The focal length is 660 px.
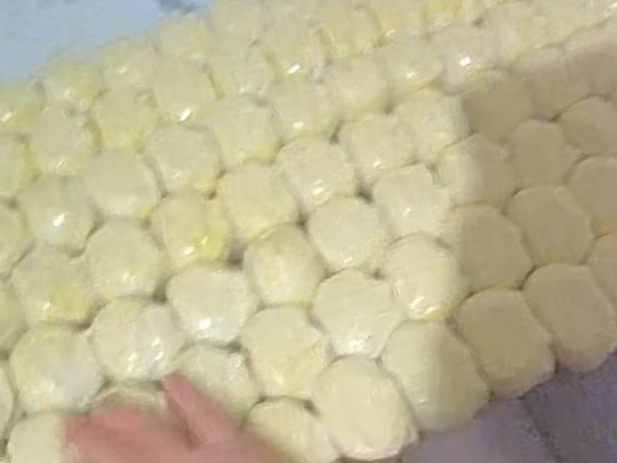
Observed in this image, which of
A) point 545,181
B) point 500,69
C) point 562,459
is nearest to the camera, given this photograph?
point 562,459

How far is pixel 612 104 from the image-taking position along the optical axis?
1.541 ft

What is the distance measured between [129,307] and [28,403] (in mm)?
80

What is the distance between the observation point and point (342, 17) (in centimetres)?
52.5

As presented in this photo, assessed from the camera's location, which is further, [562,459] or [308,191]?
[308,191]

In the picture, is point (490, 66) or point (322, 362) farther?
point (490, 66)

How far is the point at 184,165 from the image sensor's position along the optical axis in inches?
18.59

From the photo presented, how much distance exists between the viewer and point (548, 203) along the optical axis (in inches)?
17.09

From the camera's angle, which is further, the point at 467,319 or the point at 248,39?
the point at 248,39

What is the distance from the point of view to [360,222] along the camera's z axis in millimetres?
445

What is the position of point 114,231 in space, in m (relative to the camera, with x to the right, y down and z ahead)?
(-0.131, 0.000, 0.454)

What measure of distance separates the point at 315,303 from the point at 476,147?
0.527 feet

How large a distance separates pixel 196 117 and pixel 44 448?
0.242 meters

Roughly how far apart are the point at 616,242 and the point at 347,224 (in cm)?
17.4

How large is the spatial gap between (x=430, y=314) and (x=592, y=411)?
11.4 cm

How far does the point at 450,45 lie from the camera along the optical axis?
503 millimetres

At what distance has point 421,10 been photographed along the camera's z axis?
0.527m

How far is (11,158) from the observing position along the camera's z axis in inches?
19.13

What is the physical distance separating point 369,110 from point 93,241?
214 millimetres

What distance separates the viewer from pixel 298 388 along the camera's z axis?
1.291 ft

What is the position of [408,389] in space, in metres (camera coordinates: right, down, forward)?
(0.059, 0.094, 0.390)

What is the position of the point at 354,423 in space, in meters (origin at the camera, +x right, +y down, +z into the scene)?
(0.027, 0.111, 0.381)

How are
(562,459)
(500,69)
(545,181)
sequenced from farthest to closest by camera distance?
(500,69) → (545,181) → (562,459)
